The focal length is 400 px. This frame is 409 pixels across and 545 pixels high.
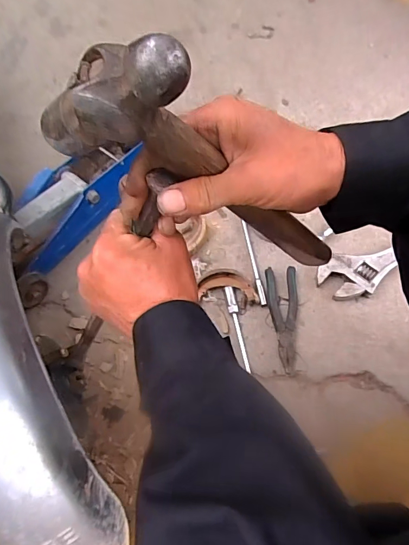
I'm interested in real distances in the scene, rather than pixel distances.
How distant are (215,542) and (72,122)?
0.230 meters

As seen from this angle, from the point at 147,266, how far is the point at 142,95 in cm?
12.6

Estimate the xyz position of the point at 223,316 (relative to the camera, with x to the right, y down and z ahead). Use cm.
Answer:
(3.3, 7.6, 69.6)

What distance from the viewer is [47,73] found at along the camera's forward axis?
1032 millimetres

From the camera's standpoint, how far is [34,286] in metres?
0.715

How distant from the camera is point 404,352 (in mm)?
637

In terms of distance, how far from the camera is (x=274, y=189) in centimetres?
24.7

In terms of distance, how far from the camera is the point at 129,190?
272mm

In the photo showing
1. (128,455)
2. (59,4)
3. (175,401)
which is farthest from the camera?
(59,4)

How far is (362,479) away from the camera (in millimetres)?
583

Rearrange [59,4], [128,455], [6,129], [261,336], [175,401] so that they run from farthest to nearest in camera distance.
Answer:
[59,4] → [6,129] → [261,336] → [128,455] → [175,401]

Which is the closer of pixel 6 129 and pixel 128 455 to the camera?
pixel 128 455

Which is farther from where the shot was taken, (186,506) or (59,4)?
(59,4)

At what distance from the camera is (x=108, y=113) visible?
20.8 centimetres

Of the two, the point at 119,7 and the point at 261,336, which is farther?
the point at 119,7

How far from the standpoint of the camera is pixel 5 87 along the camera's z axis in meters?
1.008

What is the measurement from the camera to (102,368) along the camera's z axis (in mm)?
678

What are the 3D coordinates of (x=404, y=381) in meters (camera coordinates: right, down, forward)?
(0.316, 0.172, 0.631)

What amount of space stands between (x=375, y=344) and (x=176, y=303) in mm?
467

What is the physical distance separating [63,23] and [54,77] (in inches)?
7.26

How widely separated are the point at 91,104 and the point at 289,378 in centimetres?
54.2

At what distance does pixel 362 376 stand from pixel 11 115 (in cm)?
93.8

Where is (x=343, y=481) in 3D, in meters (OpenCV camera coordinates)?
(0.204, 0.307, 0.583)
